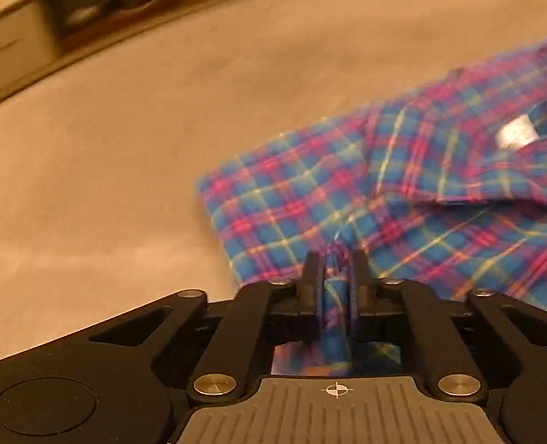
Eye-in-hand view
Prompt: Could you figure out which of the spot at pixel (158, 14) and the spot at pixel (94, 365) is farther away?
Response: Looks like the spot at pixel (158, 14).

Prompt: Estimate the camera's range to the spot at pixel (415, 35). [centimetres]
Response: It's roughly 37.1 cm from the lens.

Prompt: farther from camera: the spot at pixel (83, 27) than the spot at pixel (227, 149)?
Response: Yep

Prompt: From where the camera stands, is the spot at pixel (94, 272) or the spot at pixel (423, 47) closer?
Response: The spot at pixel (94, 272) is closer.

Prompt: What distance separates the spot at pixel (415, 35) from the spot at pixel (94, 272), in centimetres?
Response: About 35.9 cm apart.

